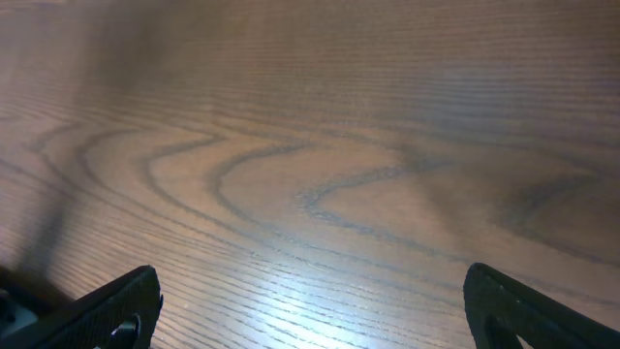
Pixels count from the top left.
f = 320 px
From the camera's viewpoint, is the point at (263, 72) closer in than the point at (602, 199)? Nope
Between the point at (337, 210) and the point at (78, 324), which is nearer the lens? The point at (78, 324)
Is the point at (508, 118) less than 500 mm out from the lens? Yep
